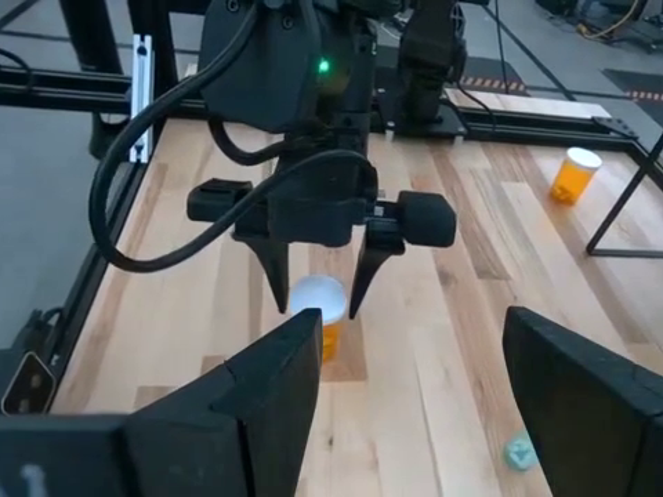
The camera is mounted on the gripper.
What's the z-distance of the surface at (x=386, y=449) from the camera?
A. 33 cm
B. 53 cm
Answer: A
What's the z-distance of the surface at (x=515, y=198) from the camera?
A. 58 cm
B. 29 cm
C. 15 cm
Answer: A
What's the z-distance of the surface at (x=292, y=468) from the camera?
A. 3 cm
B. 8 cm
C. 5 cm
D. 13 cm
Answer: B
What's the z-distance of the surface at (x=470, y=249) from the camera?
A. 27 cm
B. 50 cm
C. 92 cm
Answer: B
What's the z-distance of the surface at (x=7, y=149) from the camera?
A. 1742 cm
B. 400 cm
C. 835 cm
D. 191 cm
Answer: D
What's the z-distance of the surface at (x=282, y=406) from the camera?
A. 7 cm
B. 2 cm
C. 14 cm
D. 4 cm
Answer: A
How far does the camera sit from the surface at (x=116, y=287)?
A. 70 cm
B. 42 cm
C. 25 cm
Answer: B
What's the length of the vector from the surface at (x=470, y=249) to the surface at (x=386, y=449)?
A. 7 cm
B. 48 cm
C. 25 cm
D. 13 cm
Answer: C
